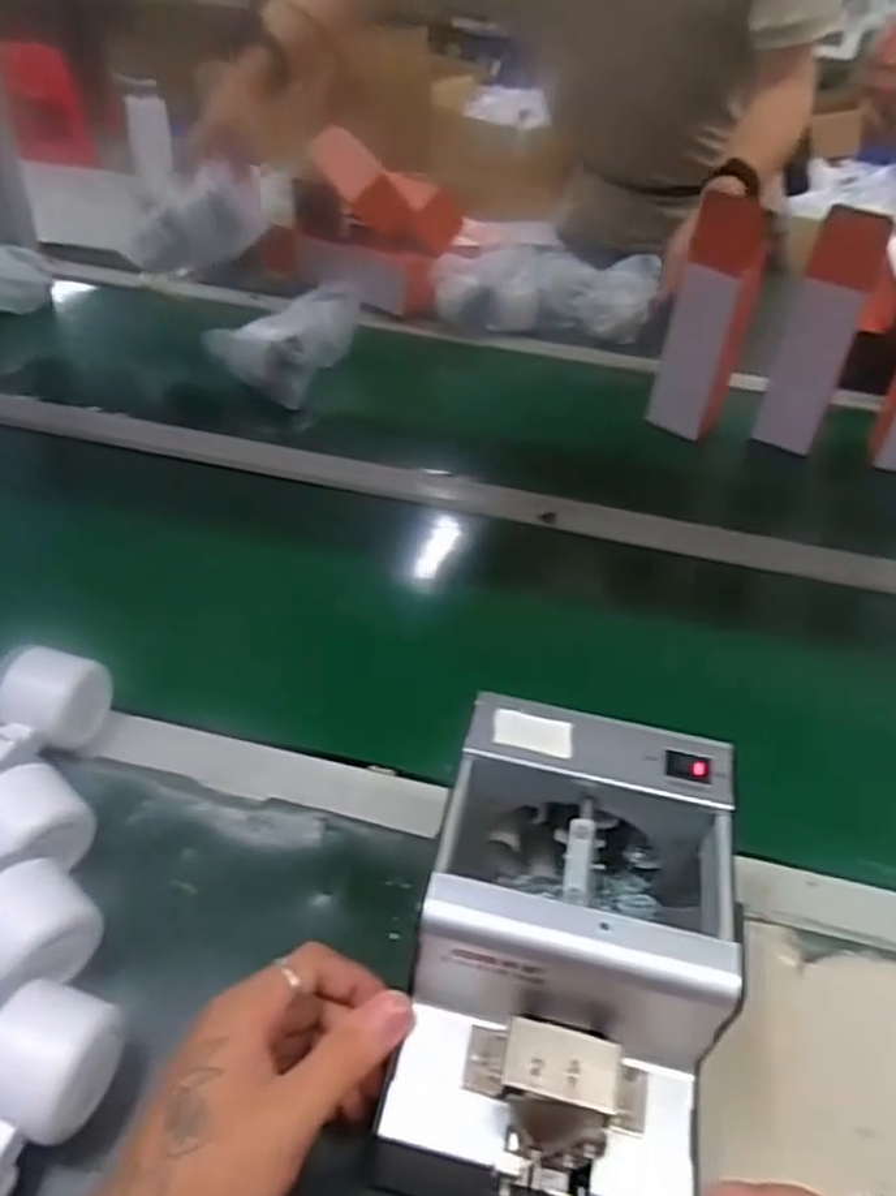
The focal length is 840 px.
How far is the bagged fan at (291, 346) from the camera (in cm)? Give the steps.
Endpoints: (207, 351), (356, 291)
Real span ≈ 18.1 cm
Apparent span = sqrt((356 - 207)^2 + (351 - 291)^2) = 161 px
Depth = focal length * real span / apparent span = 840 * 18.1 / 161 = 94.4 cm
